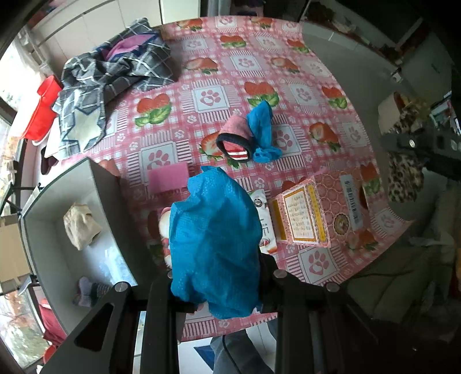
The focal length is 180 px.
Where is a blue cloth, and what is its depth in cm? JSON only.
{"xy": [215, 227], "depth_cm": 7.8}
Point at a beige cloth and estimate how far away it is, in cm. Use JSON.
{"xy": [80, 225], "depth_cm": 21.6}
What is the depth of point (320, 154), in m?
0.34
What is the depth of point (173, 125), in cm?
31.2
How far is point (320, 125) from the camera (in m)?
0.35
